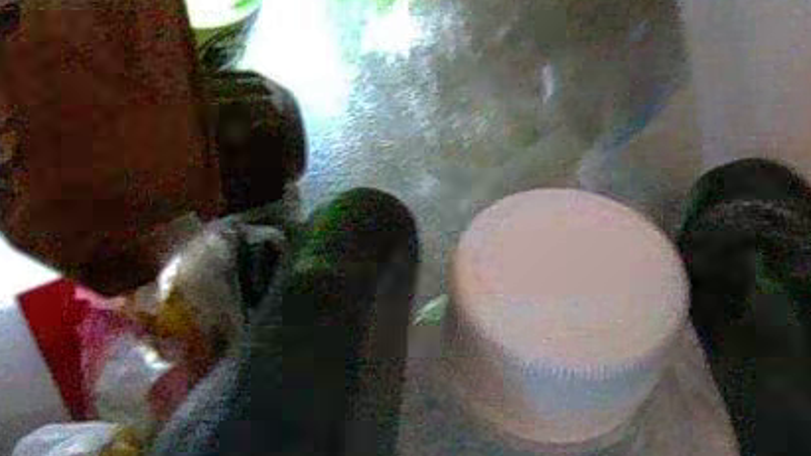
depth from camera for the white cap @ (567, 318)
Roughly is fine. 9 cm
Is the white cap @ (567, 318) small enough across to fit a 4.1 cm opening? yes
